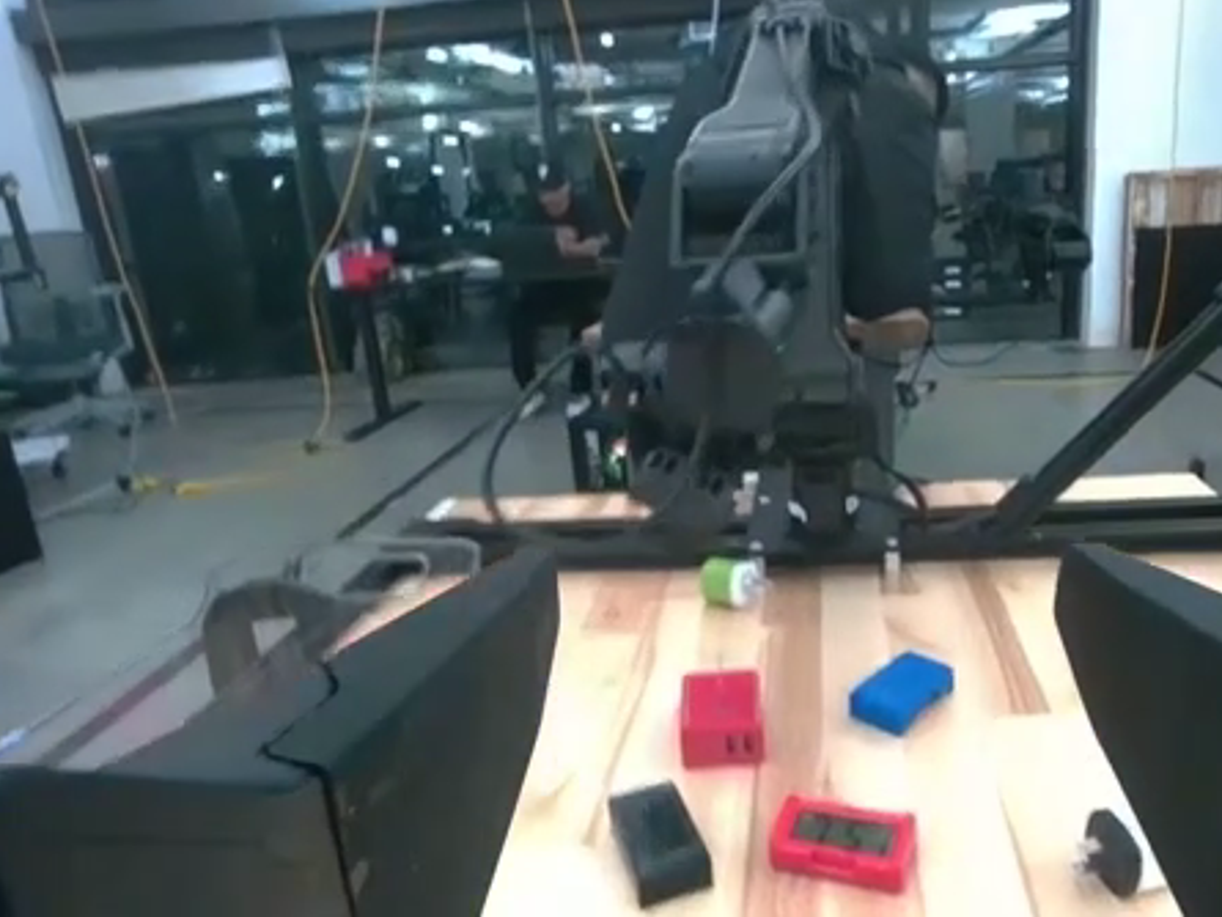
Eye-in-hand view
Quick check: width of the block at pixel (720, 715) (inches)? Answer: 1.8
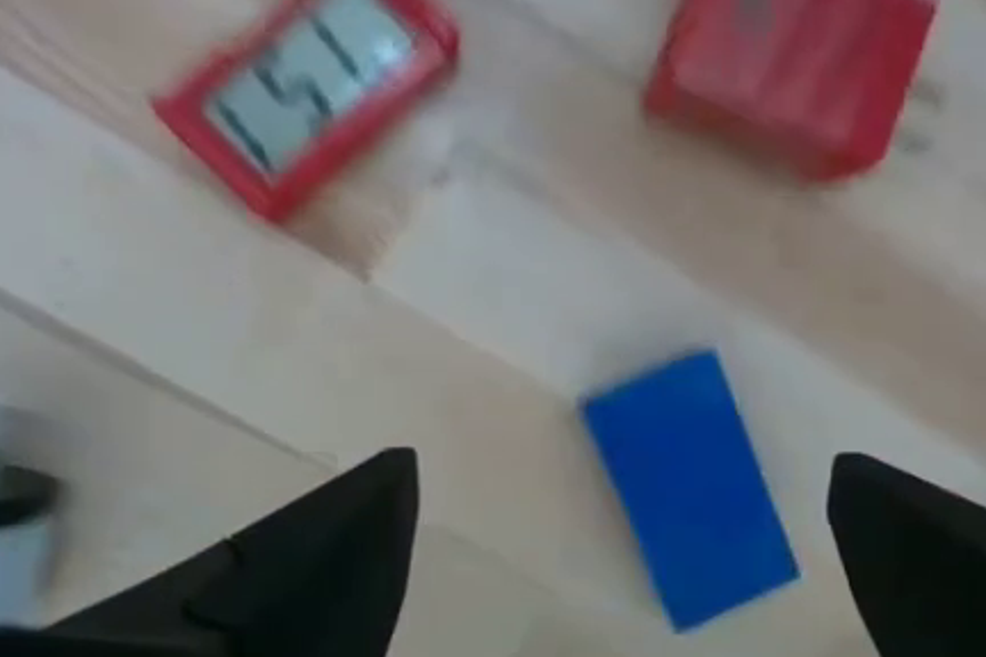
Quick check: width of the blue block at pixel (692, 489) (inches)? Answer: 1.3
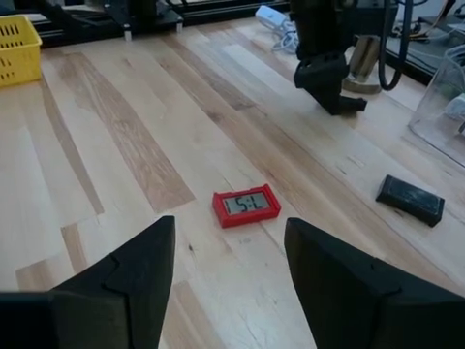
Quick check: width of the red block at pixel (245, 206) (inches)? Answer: 1.4
